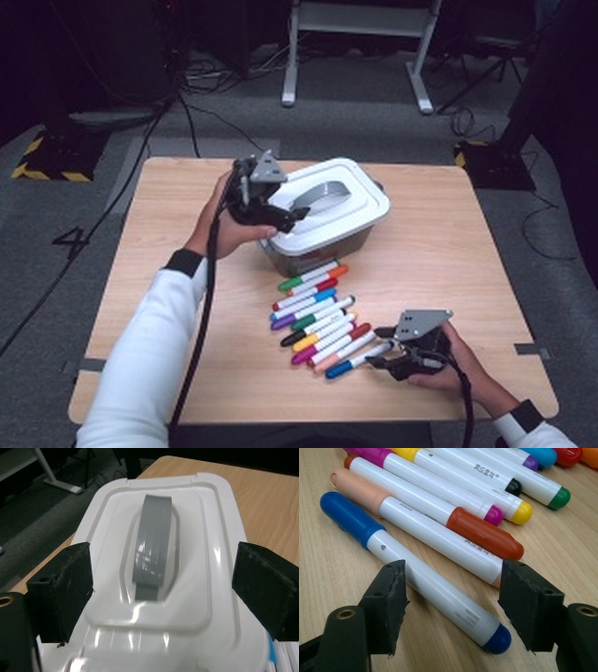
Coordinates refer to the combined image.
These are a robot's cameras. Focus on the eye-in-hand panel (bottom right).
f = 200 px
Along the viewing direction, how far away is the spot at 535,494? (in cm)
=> I'd say 14.7 cm.
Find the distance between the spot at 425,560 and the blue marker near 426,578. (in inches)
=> Around 0.8 in, point to point.
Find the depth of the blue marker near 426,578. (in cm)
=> 10.5 cm from the camera.
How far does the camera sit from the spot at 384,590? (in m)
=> Around 0.065 m.
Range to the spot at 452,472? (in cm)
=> 13.9 cm.
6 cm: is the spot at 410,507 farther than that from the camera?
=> Yes.
